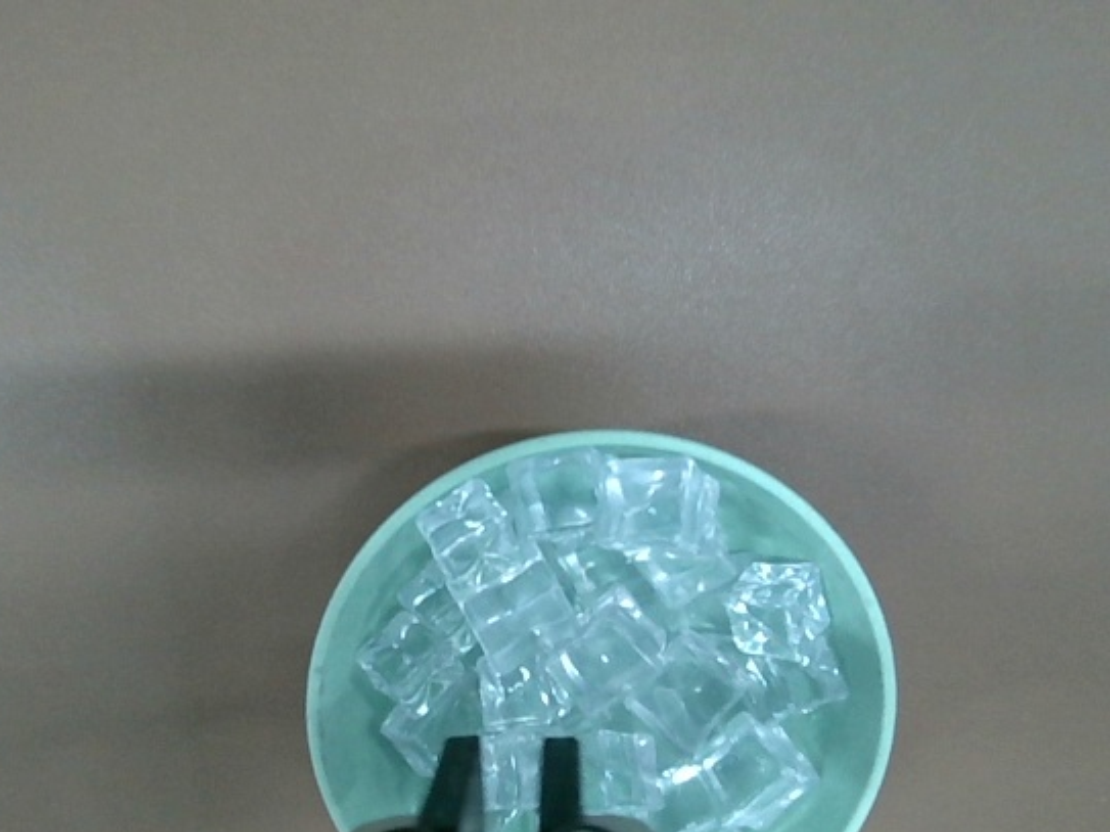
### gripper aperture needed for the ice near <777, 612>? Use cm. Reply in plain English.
Something like 2 cm.

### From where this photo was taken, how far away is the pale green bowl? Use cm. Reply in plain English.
About 19 cm.

